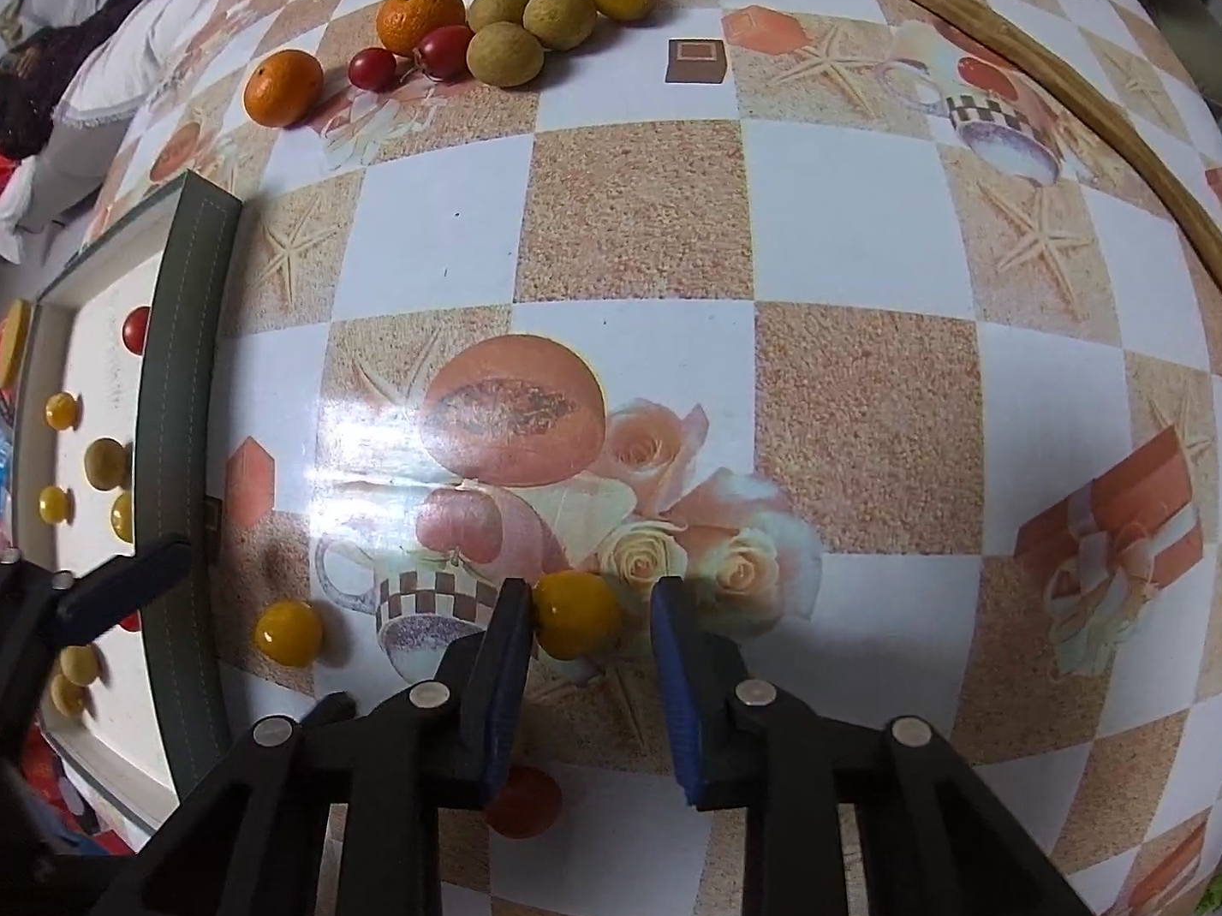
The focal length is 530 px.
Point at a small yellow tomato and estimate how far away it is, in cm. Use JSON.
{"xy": [576, 612], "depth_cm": 11.7}
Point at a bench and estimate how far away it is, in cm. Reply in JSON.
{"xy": [849, 220], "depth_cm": 12.3}
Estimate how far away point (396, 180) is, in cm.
15.6
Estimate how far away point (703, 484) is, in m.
0.127
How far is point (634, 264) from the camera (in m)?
0.135
